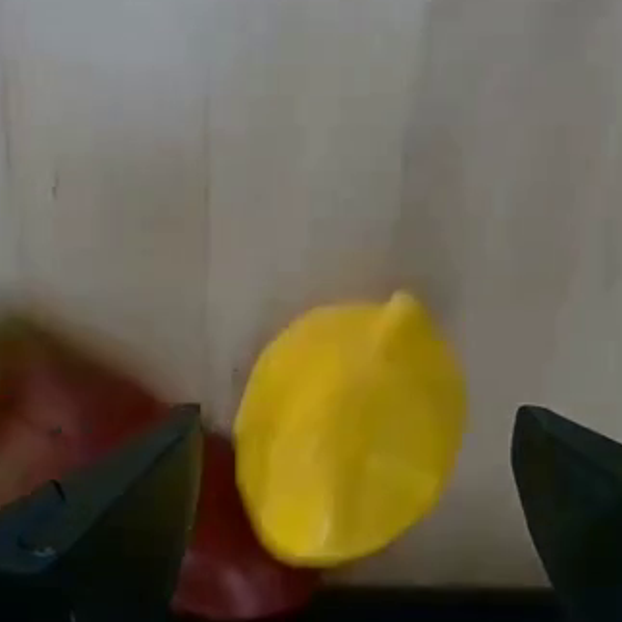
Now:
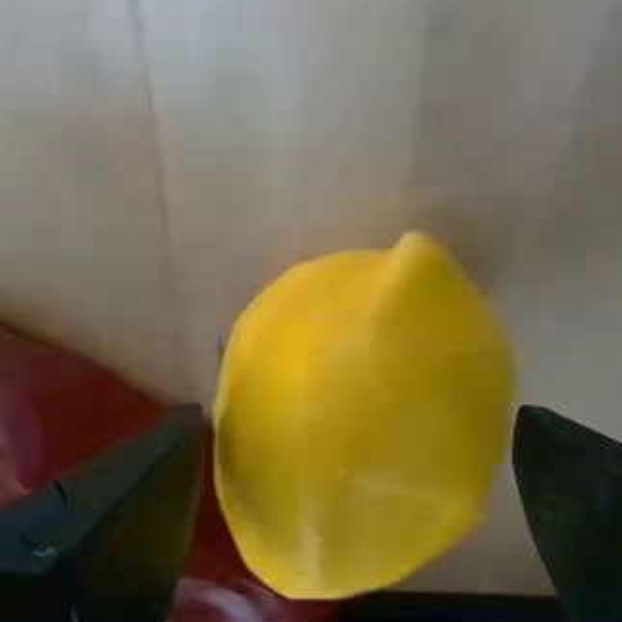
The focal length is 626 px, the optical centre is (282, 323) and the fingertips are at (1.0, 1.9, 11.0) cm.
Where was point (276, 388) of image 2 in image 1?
[297, 406]
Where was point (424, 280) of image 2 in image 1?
[409, 328]
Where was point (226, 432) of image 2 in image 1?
[248, 436]
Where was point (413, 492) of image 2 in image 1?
[402, 471]
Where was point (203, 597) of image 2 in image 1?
[210, 574]
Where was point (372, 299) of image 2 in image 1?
[372, 342]
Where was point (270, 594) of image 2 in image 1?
[271, 567]
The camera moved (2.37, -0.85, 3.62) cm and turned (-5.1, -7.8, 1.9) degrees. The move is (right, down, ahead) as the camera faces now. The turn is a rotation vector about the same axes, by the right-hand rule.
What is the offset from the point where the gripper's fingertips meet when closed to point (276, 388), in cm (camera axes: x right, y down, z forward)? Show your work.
In image 1: (297, 406)
Lens distortion: small
With the camera's turn undone = (297, 406) rotated by (5.1, 7.8, -1.9) degrees = (385, 348)
Shift in x = 385 - 276 = 109 px
Pixels from centre = 385 - 282 = 103 px
Depth = (focal length · move right - pixels from centre · move ahead) / shift = (626 · 2.37 - 103 · 3.62) / 109 = (1483.62 - 372.86) / 109 = 1110.76 / 109 = 10.2 cm
Right of the camera = (x - centre x) · depth / focal length = (276 - 282) · 10.2 / 626 = -0.1 cm
Down from the camera = (y - centre y) · depth / focal length = (388 - 323) · 10.2 / 626 = 1.1 cm
Offset = (right, down, depth) - fingertips = (-0.1, 1.1, 10.2) - (1.0, 1.9, 11.0) = (-1.1, -0.8, -0.8) cm
Between the fingers? maybe
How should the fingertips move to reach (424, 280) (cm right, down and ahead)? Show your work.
In image 1: (409, 328)
Lens distortion: small
With the camera's turn undone = (409, 328) rotated by (5.1, 7.8, -1.9) degrees = (501, 265)
Shift in x = 501 - 424 = 77 px
Pixels from centre = 501 - 282 = 219 px
Depth = (focal length · move right - pixels from centre · move ahead) / shift = (626 · 2.37 - 219 · 3.62) / 77 = (1483.62 - 792.78) / 77 = 690.84 / 77 = 9.0 cm
Right of the camera = (x - centre x) · depth / focal length = (424 - 282) · 9.0 / 626 = 2.0 cm
Down from the camera = (y - centre y) · depth / focal length = (280 - 323) · 9.0 / 626 = -0.6 cm
Offset = (right, down, depth) - fingertips = (2.0, -0.6, 9.0) - (1.0, 1.9, 11.0) = (1.0, -2.5, -2.0) cm
Between the fingers? no
